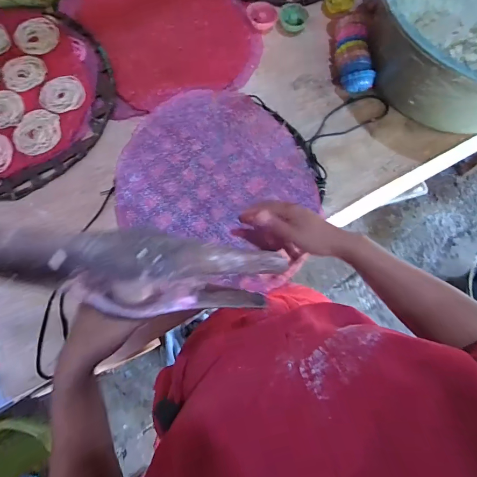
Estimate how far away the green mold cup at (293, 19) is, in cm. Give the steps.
Edge pixels: (293, 3), (293, 35)
True span ≈ 6.6 cm
Span in the image = 35 - 3 = 32 px
Focal length ≈ 330 px
Distance from the camera = focal length * true span / span in the image = 330 * 6.6 / 32 = 68.1 cm
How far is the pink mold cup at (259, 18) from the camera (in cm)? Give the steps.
Edge pixels: (246, 14), (277, 14)
True span ≈ 6.6 cm
Span in the image = 277 - 246 = 31 px
Distance from the camera = focal length * true span / span in the image = 330 * 6.6 / 31 = 70.3 cm
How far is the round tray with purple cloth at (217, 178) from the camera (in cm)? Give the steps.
Edge pixels: (114, 178), (317, 178)
True span ≈ 35.5 cm
Span in the image = 317 - 114 = 203 px
Distance from the camera = focal length * true span / span in the image = 330 * 35.5 / 203 = 57.7 cm
